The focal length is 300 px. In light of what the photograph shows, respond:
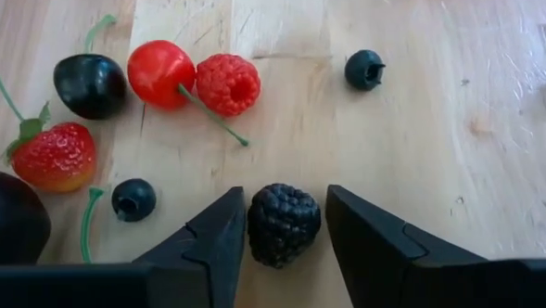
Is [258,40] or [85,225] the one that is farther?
[258,40]

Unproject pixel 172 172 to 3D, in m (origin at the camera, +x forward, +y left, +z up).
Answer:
(0.116, 0.039, -0.007)

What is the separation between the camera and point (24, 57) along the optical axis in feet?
0.437

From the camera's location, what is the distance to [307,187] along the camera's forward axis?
113 millimetres

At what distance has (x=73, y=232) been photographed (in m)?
0.110

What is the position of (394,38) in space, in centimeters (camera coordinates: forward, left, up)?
(13.0, -5.2, 4.9)

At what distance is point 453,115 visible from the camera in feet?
0.391

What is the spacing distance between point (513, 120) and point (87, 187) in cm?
16.6

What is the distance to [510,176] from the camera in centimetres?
11.2

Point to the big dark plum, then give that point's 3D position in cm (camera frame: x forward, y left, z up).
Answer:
(1, 219), at (8.5, 8.0, -1.9)

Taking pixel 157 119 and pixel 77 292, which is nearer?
pixel 77 292

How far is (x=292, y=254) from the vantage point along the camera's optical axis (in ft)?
0.321

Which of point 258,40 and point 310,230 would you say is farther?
point 258,40

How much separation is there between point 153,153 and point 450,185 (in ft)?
0.370

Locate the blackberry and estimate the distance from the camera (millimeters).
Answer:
(284,222), 95 millimeters

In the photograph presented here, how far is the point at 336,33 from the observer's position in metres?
0.131

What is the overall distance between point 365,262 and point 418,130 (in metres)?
0.062

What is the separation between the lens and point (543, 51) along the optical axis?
0.126 metres

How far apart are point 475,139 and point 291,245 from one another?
0.266 ft
